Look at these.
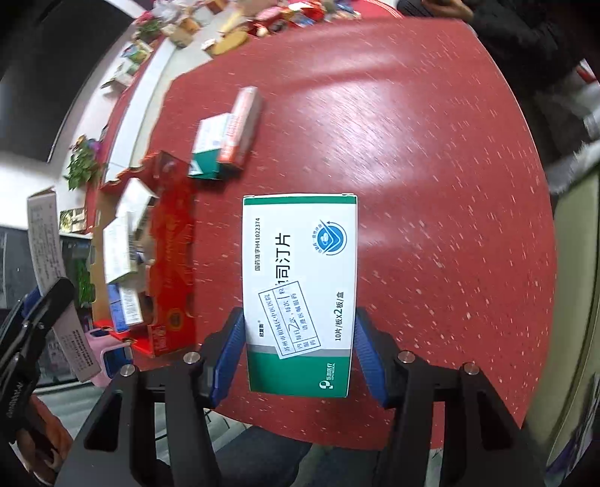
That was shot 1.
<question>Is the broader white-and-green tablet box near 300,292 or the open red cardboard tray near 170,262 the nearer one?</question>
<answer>The broader white-and-green tablet box.</answer>
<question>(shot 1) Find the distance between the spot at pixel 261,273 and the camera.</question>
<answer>Approx. 11 cm.</answer>
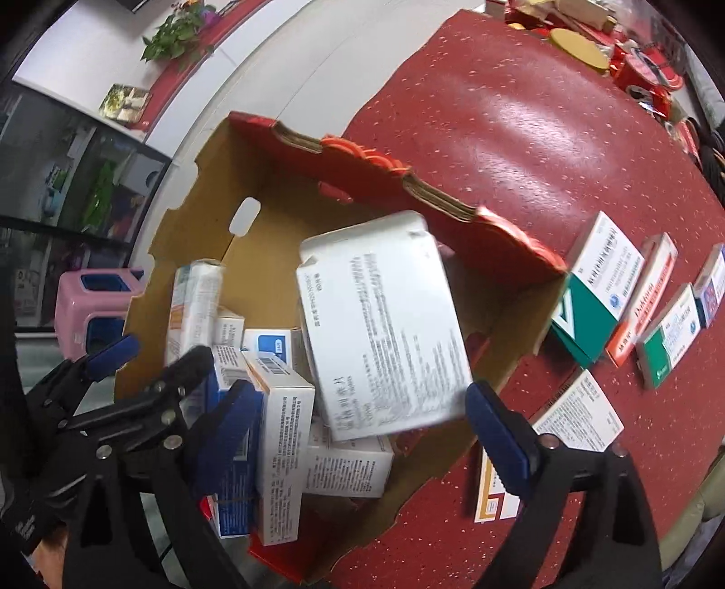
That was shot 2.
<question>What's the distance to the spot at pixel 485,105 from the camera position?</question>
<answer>Approx. 22 cm.</answer>
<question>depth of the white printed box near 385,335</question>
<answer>Approx. 13 cm.</answer>
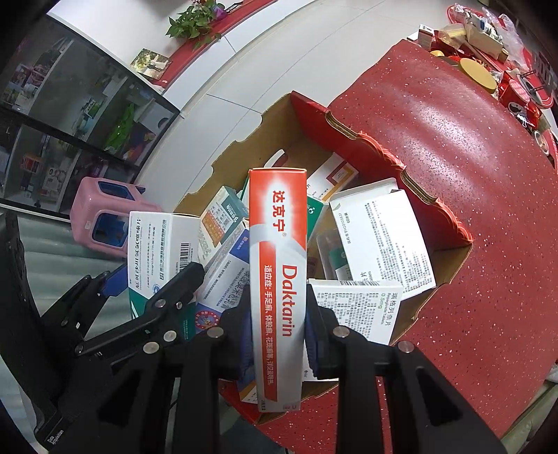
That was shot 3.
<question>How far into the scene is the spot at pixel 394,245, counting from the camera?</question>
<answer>Approx. 15 cm.</answer>
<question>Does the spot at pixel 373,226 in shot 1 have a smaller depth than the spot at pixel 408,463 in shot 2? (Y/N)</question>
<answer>N.</answer>
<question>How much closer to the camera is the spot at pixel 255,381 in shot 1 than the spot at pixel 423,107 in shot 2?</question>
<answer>12 cm.</answer>
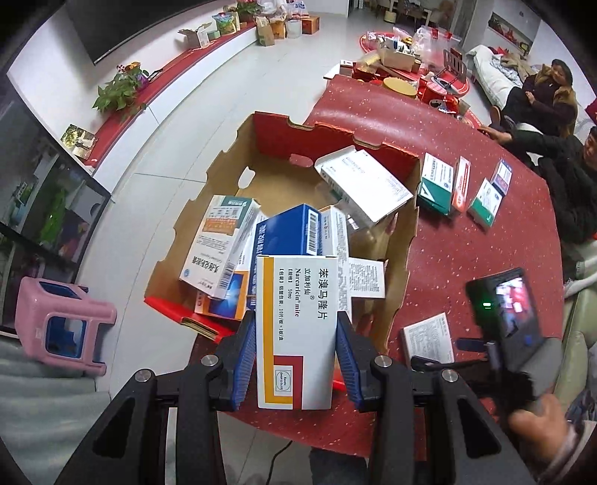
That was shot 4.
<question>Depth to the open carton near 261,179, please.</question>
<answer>Approx. 34 cm.</answer>
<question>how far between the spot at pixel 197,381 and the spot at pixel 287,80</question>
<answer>Approx. 188 cm.</answer>
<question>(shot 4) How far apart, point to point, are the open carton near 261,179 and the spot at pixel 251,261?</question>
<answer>Approx. 16 cm.</answer>
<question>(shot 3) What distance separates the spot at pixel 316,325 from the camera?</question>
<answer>Approx. 9 cm.</answer>
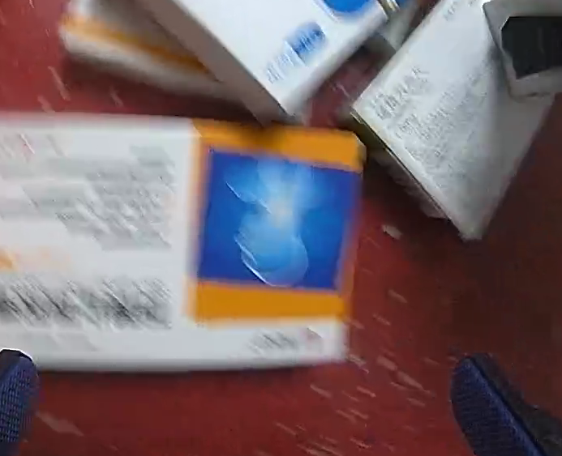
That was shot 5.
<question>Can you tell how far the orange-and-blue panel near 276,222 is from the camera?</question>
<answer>Approx. 16 cm.</answer>
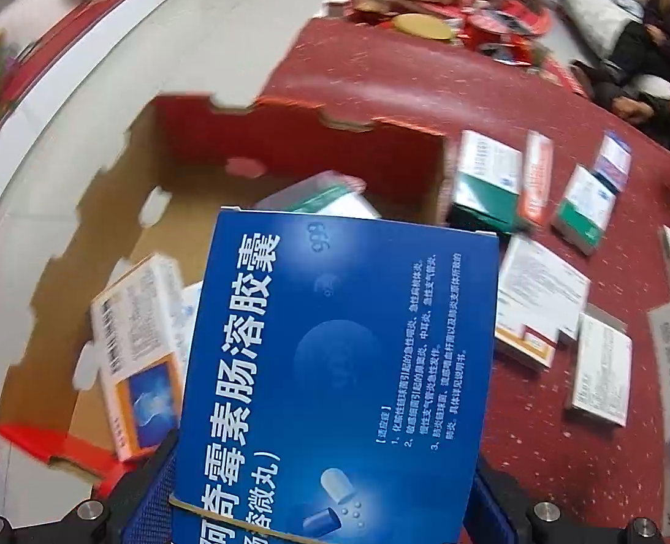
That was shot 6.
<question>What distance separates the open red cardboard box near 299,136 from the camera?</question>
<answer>Approx. 29 cm.</answer>
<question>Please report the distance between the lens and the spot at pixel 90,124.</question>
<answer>Approx. 118 cm.</answer>
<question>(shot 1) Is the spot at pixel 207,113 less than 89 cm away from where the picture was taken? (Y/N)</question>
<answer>Y.</answer>
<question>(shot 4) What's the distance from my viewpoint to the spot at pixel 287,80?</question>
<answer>Approx. 138 cm.</answer>
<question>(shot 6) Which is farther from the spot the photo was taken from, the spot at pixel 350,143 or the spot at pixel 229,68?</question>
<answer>The spot at pixel 229,68.</answer>
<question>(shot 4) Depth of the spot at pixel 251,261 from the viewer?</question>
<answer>Approx. 24 cm.</answer>
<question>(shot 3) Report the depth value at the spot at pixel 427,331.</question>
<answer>Approx. 19 cm.</answer>
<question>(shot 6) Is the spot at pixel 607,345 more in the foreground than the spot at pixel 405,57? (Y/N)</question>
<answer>Y.</answer>
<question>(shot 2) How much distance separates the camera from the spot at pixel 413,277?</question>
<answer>Approx. 13 cm.</answer>
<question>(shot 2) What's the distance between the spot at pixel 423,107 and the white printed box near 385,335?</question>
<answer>Approx. 25 cm.</answer>
